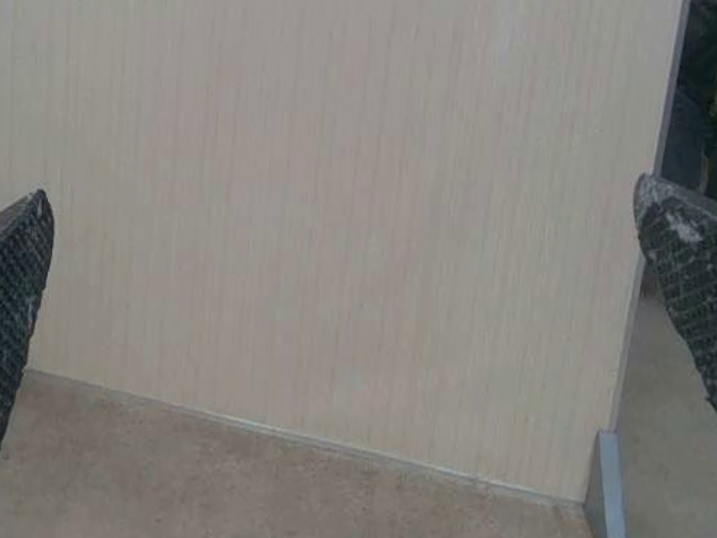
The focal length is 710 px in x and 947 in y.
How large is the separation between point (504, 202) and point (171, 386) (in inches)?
22.86

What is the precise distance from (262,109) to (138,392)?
423 millimetres

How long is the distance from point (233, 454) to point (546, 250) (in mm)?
530

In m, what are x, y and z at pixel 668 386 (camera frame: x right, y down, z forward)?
(0.671, 0.189, 1.639)

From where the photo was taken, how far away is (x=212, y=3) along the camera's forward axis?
1022mm

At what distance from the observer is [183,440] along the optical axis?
110.2 cm

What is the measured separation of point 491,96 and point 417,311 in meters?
0.27

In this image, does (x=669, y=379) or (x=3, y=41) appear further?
(x=669, y=379)

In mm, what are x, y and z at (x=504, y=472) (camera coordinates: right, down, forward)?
(226, 240, 1169)

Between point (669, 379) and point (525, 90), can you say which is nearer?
point (525, 90)

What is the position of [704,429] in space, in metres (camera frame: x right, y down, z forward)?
(0.685, 0.238, 1.508)

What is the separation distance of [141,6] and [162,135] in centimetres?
15.2

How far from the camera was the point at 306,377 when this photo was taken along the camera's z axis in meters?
1.15

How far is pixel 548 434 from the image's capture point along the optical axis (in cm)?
115.0

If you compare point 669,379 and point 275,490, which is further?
point 669,379

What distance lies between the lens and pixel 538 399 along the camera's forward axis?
1137 mm

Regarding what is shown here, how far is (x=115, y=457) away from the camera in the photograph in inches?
40.69

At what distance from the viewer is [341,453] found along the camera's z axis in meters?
1.16

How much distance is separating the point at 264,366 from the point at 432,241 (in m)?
0.31

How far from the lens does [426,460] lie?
1171mm

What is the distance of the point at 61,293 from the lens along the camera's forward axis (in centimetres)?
113.6
